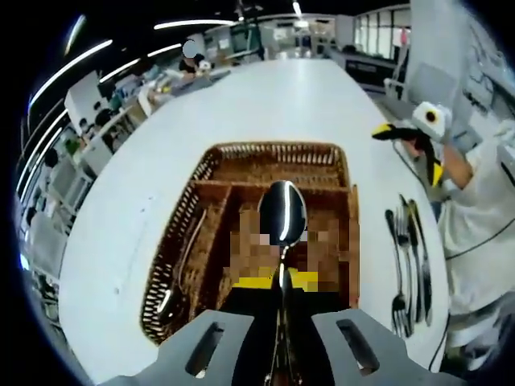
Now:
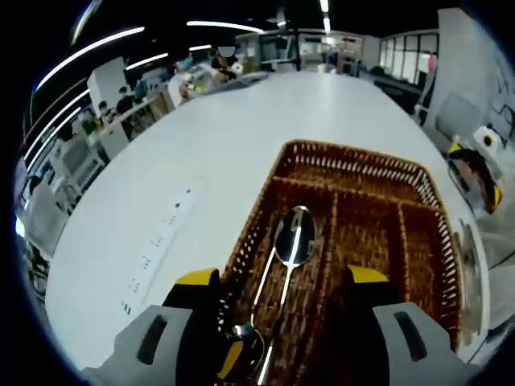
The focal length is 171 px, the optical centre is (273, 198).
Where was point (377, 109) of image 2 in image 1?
[328, 91]
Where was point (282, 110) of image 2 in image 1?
[229, 110]
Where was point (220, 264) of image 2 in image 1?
hidden
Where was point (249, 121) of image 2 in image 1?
[200, 127]
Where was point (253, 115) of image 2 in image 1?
[204, 120]
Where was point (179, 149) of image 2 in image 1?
[146, 162]
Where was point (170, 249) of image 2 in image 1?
[140, 242]
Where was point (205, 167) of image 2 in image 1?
[162, 176]
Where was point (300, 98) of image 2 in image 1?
[250, 93]
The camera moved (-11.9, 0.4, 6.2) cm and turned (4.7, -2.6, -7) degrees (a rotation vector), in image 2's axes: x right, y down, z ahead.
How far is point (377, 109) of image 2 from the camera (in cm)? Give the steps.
Same point in image 1: (328, 91)
Lens distortion: too large to triangulate
Depth by eye ≈ 50.5 cm
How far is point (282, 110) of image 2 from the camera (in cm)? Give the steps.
Same point in image 1: (229, 110)
Lens distortion: too large to triangulate
Depth by eye ≈ 48.6 cm
